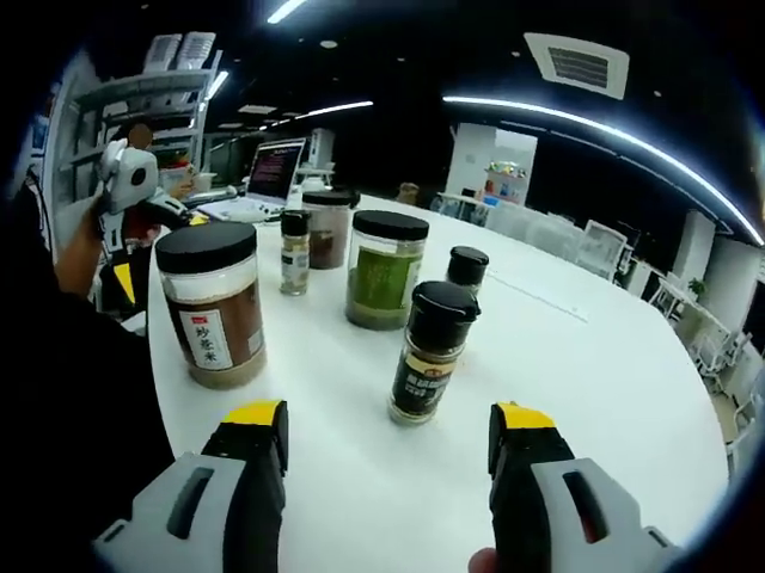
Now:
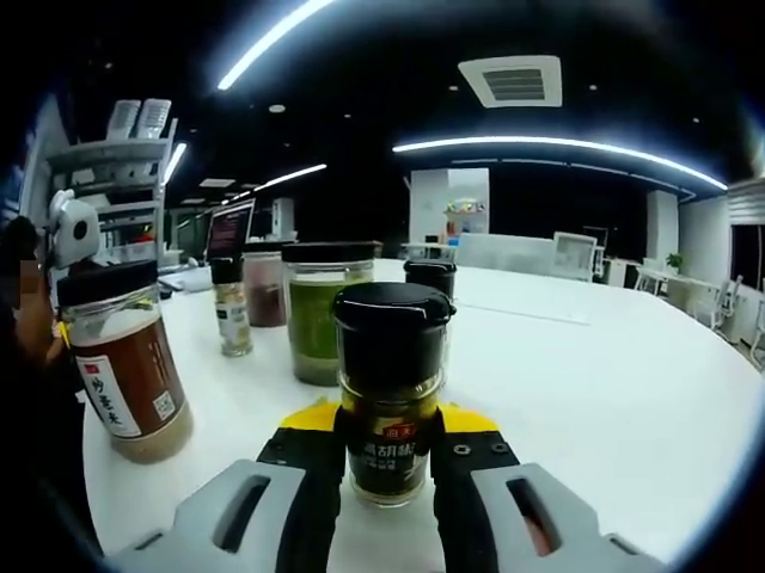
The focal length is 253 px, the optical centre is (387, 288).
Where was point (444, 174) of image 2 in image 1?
[491, 132]
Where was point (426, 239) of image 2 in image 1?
[462, 192]
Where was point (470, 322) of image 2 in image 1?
[489, 294]
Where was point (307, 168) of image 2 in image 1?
[353, 103]
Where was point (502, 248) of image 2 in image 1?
[535, 220]
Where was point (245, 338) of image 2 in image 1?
[304, 281]
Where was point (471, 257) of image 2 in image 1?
[503, 221]
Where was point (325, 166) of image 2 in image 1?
[372, 103]
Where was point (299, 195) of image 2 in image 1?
[341, 129]
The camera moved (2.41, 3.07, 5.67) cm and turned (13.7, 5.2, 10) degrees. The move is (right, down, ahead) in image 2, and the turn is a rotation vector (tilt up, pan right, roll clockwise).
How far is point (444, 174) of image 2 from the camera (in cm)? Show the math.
Match in image 1: (491, 132)
Lens distortion: too large to triangulate
Depth ≈ 475.8 cm
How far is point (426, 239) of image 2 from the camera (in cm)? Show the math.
Match in image 1: (462, 192)
Lens distortion: too large to triangulate
Depth ≈ 520.0 cm
